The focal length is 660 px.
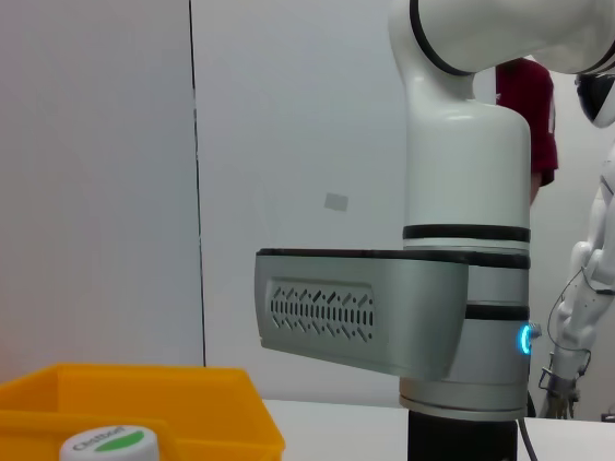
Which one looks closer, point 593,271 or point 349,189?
point 349,189

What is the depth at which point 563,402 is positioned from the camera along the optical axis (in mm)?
2006

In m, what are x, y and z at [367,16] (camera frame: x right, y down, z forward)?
(0.076, -0.273, 0.853)

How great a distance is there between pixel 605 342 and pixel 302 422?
1.728 metres

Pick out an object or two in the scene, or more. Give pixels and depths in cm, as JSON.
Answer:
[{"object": "bottle cap", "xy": [110, 447], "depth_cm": 21.9}]

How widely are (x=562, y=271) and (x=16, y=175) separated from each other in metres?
2.172

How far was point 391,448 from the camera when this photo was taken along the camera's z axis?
2.300 feet

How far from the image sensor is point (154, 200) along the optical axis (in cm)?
82.4

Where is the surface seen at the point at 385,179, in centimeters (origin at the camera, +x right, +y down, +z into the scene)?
(10.0, -6.6, 85.9)

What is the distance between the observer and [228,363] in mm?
920

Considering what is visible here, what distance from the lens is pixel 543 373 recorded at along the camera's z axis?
2.056m

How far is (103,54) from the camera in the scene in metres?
0.734

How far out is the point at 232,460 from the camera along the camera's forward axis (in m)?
0.549

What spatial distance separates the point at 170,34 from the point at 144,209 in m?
0.241

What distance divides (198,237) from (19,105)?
35.4 cm

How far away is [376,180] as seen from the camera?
862 millimetres

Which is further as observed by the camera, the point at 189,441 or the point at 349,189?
the point at 349,189

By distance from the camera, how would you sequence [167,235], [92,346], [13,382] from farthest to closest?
[167,235] → [92,346] → [13,382]
